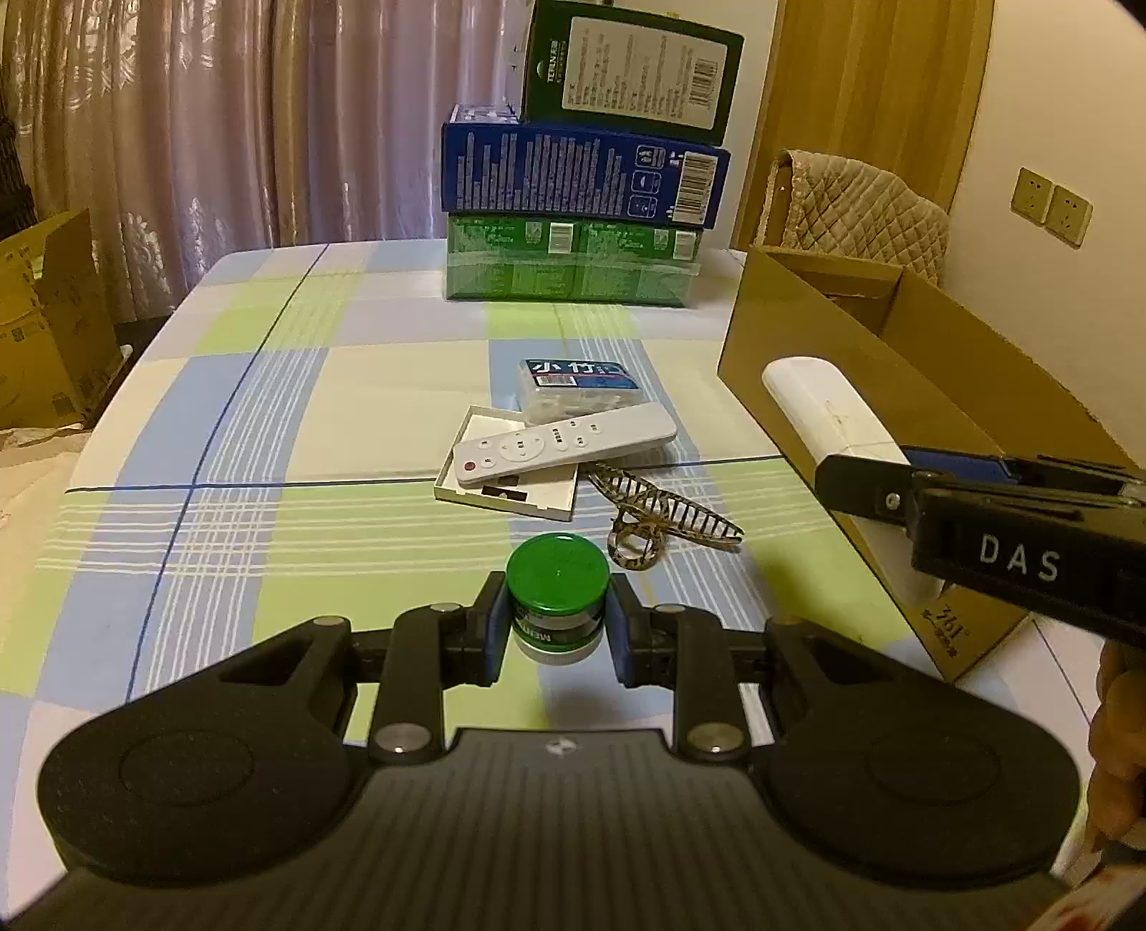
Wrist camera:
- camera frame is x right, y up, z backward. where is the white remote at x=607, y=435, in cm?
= 3.0, 1.3, -34.5
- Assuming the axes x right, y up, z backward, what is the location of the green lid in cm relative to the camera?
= -0.2, -3.3, -14.6
